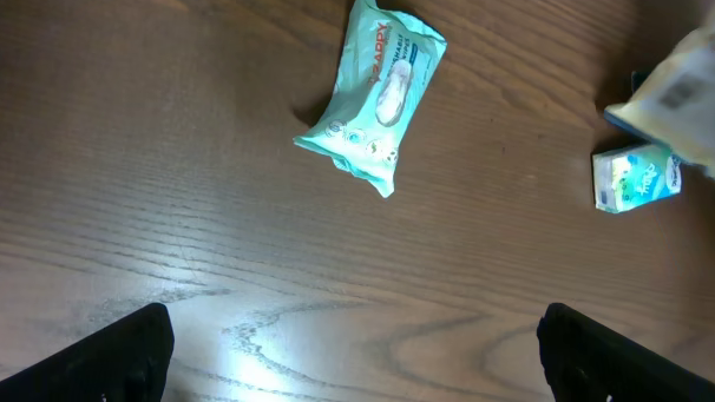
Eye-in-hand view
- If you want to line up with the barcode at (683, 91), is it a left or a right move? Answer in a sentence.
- In the photo, the barcode at (683, 91) is found to the right of the gripper.
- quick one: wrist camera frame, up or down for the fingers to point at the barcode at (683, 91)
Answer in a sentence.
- For the fingers to point right at the barcode at (683, 91), the wrist-cam view says move up.
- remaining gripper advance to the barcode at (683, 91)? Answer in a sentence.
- The approach-axis offset between the TCP and the barcode at (683, 91) is 0.204 m.
